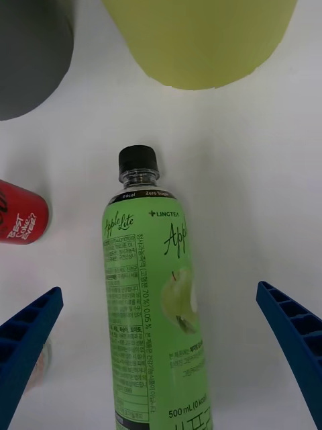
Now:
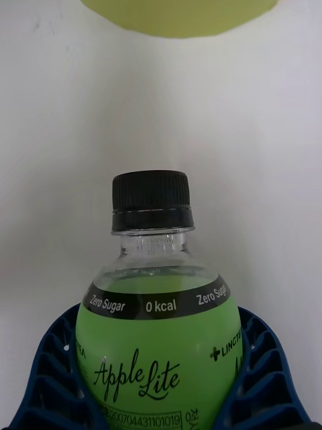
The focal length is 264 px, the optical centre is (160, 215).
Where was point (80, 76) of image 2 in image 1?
[135, 107]
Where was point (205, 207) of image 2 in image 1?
[196, 184]
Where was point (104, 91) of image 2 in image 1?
[147, 115]
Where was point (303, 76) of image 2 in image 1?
[269, 109]
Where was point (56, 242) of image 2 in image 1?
[108, 196]
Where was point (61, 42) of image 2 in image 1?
[128, 90]
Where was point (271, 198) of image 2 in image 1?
[239, 181]
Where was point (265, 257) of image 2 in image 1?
[231, 218]
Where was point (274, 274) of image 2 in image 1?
[235, 229]
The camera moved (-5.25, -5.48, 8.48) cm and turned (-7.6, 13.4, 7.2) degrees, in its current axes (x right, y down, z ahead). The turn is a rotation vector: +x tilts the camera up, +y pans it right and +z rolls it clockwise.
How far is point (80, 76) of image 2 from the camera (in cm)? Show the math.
In image 1: (135, 107)
Lens distortion: small
Without the rotation = (135, 107) rotated by (7.6, -13.4, -7.2) degrees = (48, 64)
Disparity in x = 48 - 80 = -32 px
Pixels from centre = 48 - 160 = -112 px
Depth = (focal length * move right - pixels from centre * move ahead) / disparity = (264 * (-5.25) - (-112) * 8.48) / (-32) = (-1386 - (-949.76)) / (-32) = -436.24 / (-32) = 13.6 cm
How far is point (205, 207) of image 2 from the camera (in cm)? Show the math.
In image 1: (196, 184)
Lens distortion: small
Without the rotation = (196, 184) rotated by (7.6, -13.4, -7.2) degrees = (128, 147)
Disparity in x = 128 - 205 = -77 px
Pixels from centre = 128 - 160 = -32 px
Depth = (focal length * move right - pixels from centre * move ahead) / disparity = (264 * (-5.25) - (-32) * 8.48) / (-77) = (-1386 - (-271.36)) / (-77) = -1114.64 / (-77) = 14.5 cm
